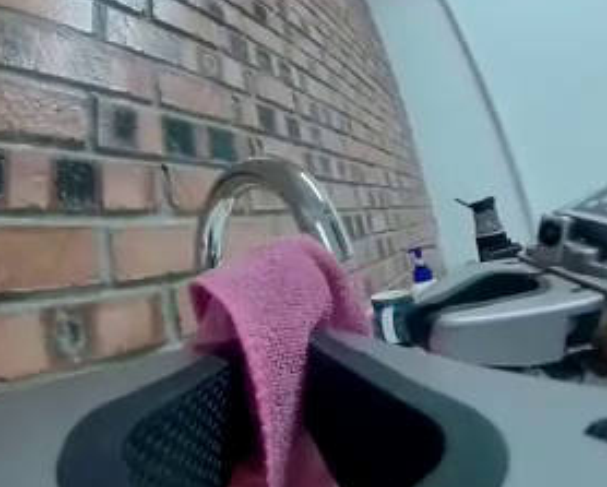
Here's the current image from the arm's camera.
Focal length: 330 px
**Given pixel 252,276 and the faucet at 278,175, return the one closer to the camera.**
pixel 252,276

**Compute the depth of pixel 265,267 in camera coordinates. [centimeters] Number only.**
11.1

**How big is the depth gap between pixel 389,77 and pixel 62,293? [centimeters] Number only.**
112.5

